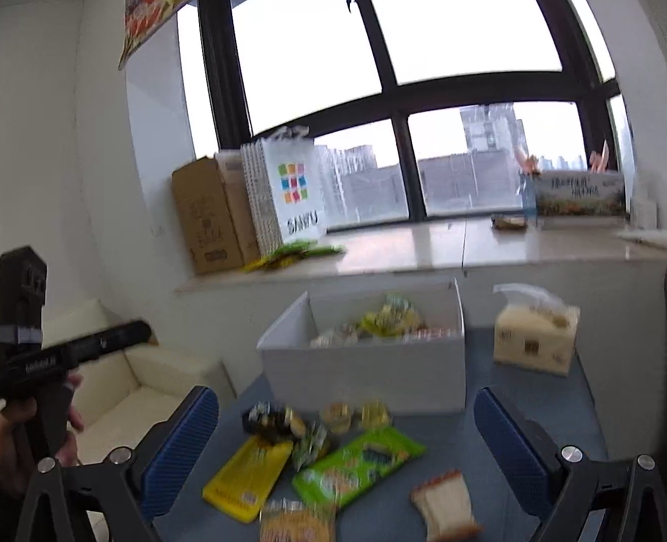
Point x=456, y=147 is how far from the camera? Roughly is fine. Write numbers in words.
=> Thirty-nine inches
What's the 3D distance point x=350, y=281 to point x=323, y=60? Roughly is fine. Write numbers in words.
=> Thirty-nine inches
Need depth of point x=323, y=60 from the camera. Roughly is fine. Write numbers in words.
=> Forty-two inches
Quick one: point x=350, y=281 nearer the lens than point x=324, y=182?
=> Yes
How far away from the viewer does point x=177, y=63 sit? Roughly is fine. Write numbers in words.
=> Thirty-seven inches
